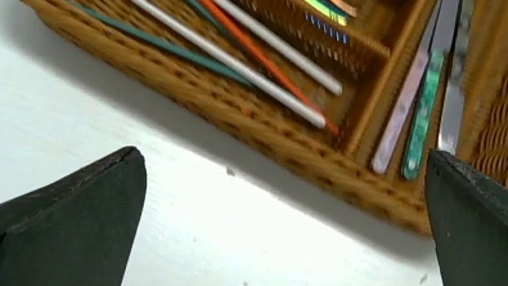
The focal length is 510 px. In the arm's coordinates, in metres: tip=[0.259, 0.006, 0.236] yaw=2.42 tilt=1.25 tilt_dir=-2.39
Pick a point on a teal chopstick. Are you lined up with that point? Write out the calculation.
Teal chopstick: pixel (203, 62)
Spot straight below the gripper: (207, 235)
Offset right in the picture ≈ -0.013 m
Offset up in the picture ≈ 0.123 m
Picture right, in the arm's axes = (cos(yaw), sin(yaw)) = (cos(2.42), sin(2.42)) = (-0.751, 0.661)
Picture up, in the arm's axes = (-sin(yaw), cos(yaw)) = (-0.661, -0.751)
Move = offset right × picture right + offset up × picture up = -0.013 × (-0.751, 0.661) + 0.123 × (-0.661, -0.751) = (-0.072, -0.101) m
Goal = tip + move = (0.259, 0.006) + (-0.072, -0.101) = (0.187, -0.095) m
Length of the move = √((-0.072)² + (-0.101)²) = 0.124 m
Lined up (within 0.02 m)? 0.124 ≥ 0.02, so no
